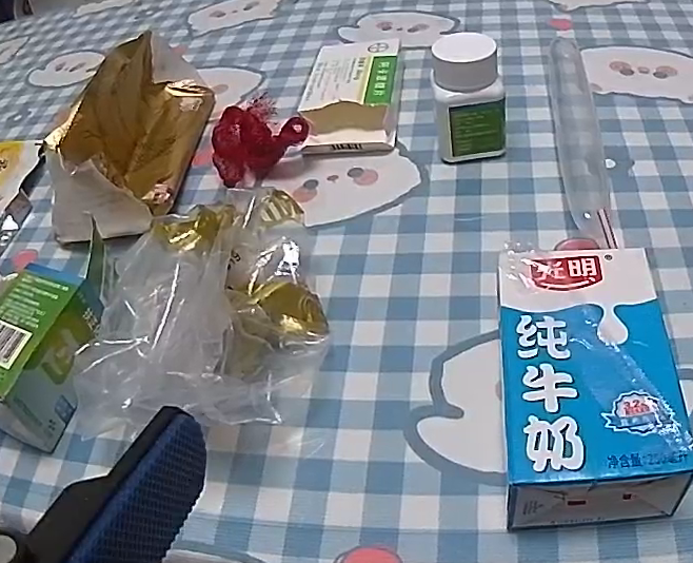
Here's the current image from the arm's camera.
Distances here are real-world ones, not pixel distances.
Length of the straight line joining point (x=546, y=37) and point (x=337, y=74)? Use a full sentence. As the crow flies, point (x=546, y=37) to point (x=337, y=74) is 6.8 inches.
How far does the camera sit from point (x=337, y=74)? Use a full sentence. The distance from the camera to point (x=337, y=74) is 16.9 inches.
Range to point (x=575, y=511)? Use a full sentence. The camera depth at point (x=575, y=511) is 8.2 inches.
Which would the camera see as farther away: point (x=33, y=366) or point (x=658, y=220)? Use a full sentence. Between point (x=33, y=366) and point (x=658, y=220), the object deeper in the scene is point (x=658, y=220).
Of point (x=278, y=235) and point (x=228, y=381), which has the smaller depth? Use a full sentence. Comparing point (x=278, y=235) with point (x=228, y=381), the nearer to the camera is point (x=228, y=381).
